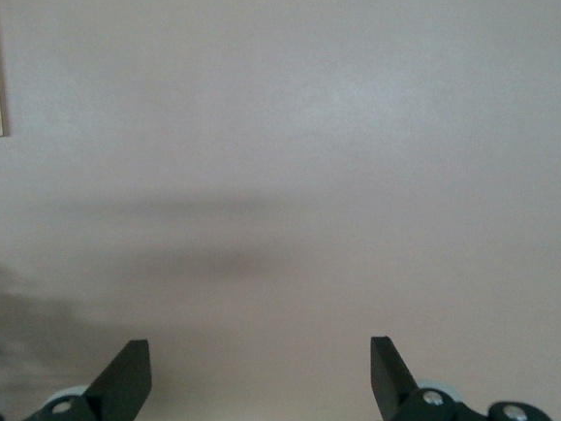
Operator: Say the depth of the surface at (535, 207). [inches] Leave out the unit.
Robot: 22.1
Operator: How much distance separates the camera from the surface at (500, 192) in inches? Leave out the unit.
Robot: 22.1
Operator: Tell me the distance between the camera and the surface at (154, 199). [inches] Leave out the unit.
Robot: 22.8
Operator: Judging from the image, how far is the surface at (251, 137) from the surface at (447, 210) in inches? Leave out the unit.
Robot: 12.5
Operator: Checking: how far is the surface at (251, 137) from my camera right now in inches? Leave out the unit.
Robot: 22.0
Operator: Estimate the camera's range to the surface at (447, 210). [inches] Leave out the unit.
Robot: 22.4
